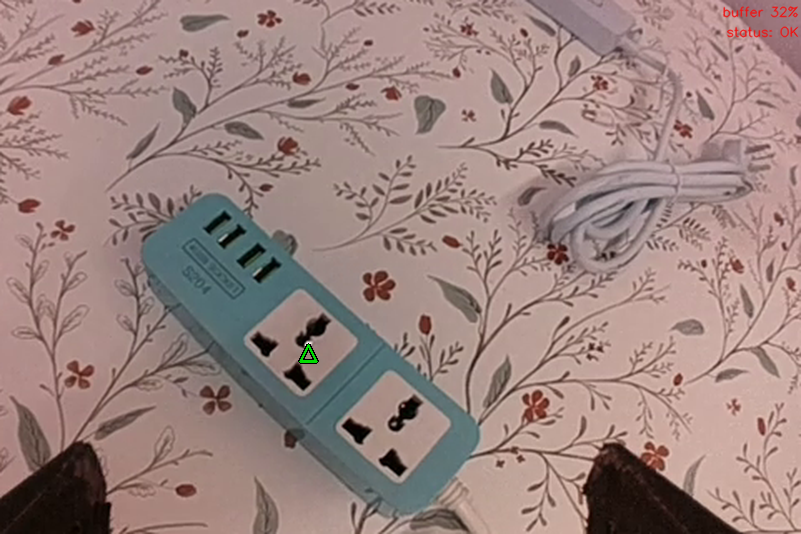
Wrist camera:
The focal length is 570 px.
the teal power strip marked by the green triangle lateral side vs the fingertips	left
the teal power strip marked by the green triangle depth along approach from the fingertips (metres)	0.108
